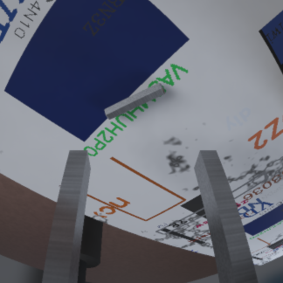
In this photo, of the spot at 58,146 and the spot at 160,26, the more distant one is the spot at 58,146.
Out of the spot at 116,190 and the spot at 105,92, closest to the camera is the spot at 105,92.
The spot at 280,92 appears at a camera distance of 13 cm.
